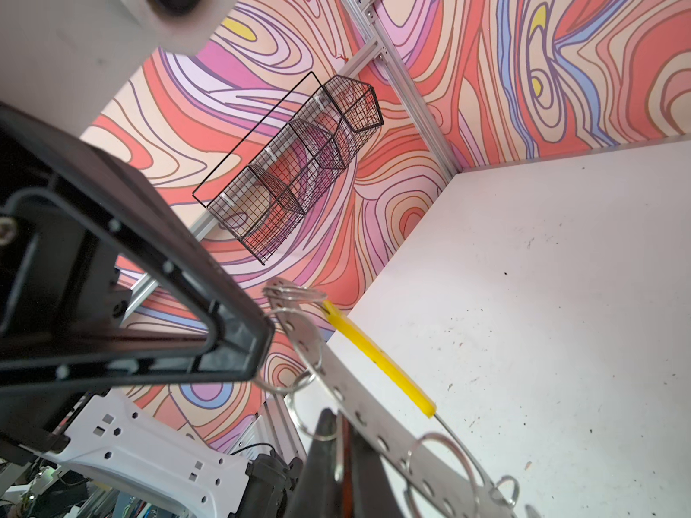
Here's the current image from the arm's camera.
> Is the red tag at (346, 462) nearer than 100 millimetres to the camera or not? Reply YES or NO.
YES
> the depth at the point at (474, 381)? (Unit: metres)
About 0.404 metres.
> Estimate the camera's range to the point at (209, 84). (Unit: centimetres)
I'd estimate 56.4 centimetres.
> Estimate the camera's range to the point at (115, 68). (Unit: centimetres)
Roughly 9.9 centimetres from the viewpoint.
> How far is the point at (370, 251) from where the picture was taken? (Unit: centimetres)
It's roughly 78.0 centimetres from the lens.
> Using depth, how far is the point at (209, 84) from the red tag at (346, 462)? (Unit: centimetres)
Best guess: 67.2 centimetres.
